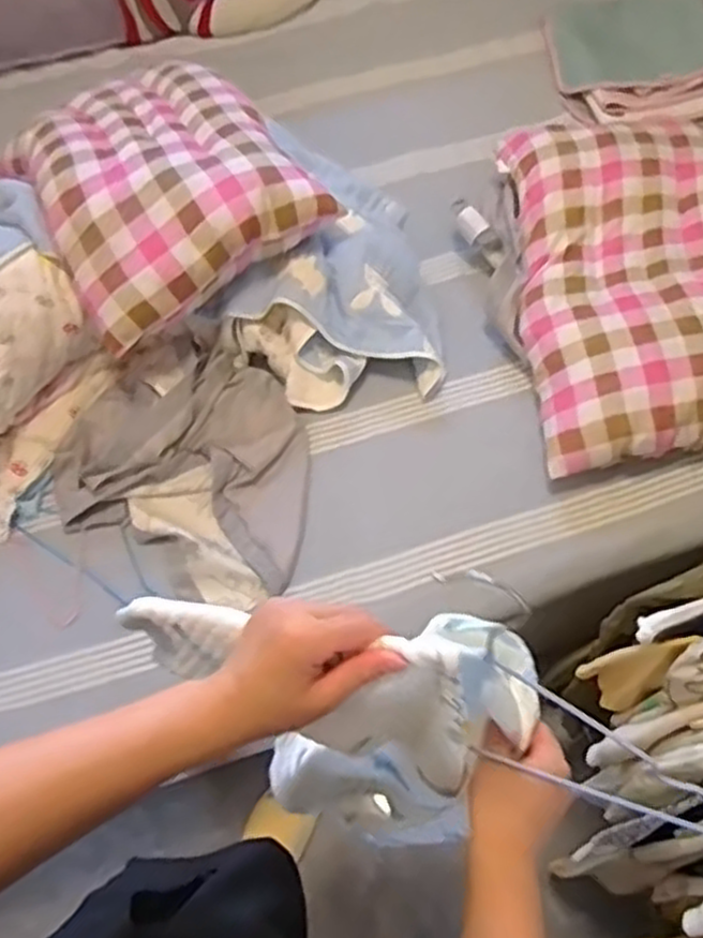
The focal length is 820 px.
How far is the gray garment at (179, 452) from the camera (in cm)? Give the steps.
Edge pixels: (181, 329), (179, 599)
Actual size: about 38.1 cm
Apparent size = sqrt((181 - 179)^2 + (599 - 329)^2) = 270 px
Distance = focal length * actual size / apparent size = 820 * 38.1 / 270 = 115.7 cm
